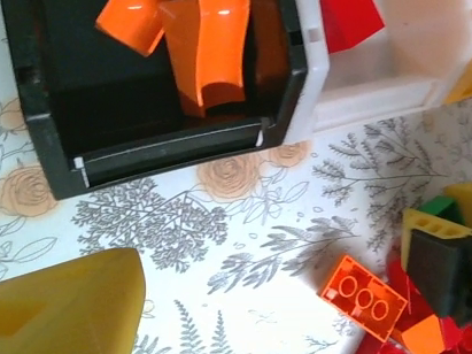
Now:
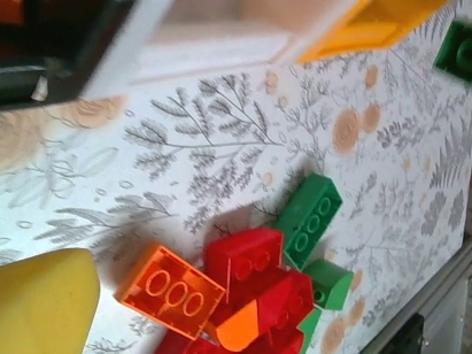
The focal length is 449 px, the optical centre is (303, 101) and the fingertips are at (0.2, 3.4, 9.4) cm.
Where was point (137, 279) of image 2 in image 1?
[331, 280]
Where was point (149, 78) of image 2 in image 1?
[326, 126]
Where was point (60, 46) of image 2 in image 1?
[269, 109]
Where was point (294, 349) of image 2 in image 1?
out of view
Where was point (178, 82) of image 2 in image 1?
[348, 128]
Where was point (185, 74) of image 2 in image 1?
[353, 121]
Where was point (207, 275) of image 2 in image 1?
[390, 286]
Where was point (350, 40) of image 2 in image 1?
out of view
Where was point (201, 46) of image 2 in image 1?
[360, 99]
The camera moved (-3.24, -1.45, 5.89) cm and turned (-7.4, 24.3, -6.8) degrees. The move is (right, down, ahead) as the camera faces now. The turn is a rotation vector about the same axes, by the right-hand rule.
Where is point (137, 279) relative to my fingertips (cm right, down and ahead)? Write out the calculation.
In image 1: (331, 280)
Lens distortion: small
Without the rotation = (331, 280) rotated by (7.4, -24.3, 6.8) degrees = (117, 216)
Disparity in y = 216 - 279 = -63 px
Pixels from centre = 216 - 101 = 115 px
Depth = (focal length * move down - pixels from centre * move ahead) / disparity = (449 * (-1.45) - 115 * 5.89) / (-63) = (-651.05 - 677.35) / (-63) = -1328.4 / (-63) = 21.1 cm
Right of the camera = (x - centre x) * depth / focal length = (137 - 303) * 21.1 / 449 = -7.8 cm
Down from the camera = (y - centre y) * depth / focal length = (279 - 101) * 21.1 / 449 = 8.4 cm
Offset = (right, down, depth) - fingertips = (-7.8, 8.4, 21.1) - (0.2, 3.4, 9.4) = (-8.0, 5.0, 11.7) cm
Between the fingers? no
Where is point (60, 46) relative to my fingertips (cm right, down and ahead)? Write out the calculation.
In image 1: (269, 109)
Lens distortion: small
Without the rotation = (269, 109) rotated by (7.4, -24.3, 6.8) degrees = (60, 30)
Disparity in y = 30 - 46 = -16 px
Pixels from centre = 30 - 101 = -71 px
Depth = (focal length * move down - pixels from centre * move ahead) / disparity = (449 * (-1.45) - (-71) * 5.89) / (-16) = (-651.05 - (-418.19)) / (-16) = -232.86 / (-16) = 14.6 cm
Right of the camera = (x - centre x) * depth / focal length = (60 - 303) * 14.6 / 449 = -7.9 cm
Down from the camera = (y - centre y) * depth / focal length = (46 - 101) * 14.6 / 449 = -1.8 cm
Offset = (right, down, depth) - fingertips = (-7.9, -1.8, 14.6) - (0.2, 3.4, 9.4) = (-8.1, -5.2, 5.2) cm
Between the fingers? no
